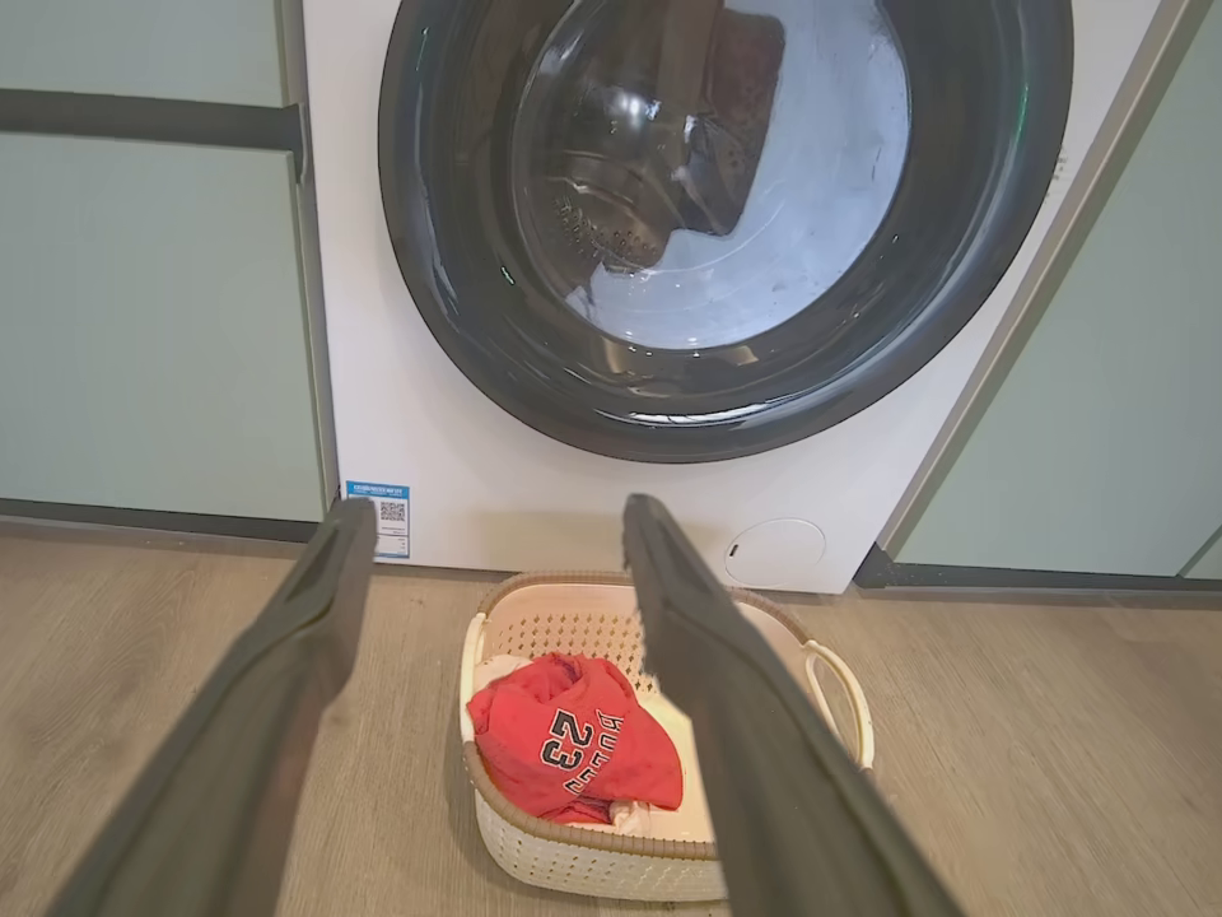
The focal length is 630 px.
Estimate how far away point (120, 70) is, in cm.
44.4
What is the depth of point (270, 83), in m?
0.450
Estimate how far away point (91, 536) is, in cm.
77.6
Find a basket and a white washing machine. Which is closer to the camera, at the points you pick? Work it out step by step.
Basket: pixel (553, 613), depth ≈ 58.8 cm
White washing machine: pixel (689, 208), depth ≈ 51.2 cm
Comparison: 51.2 < 58.8
Closer to the camera: white washing machine
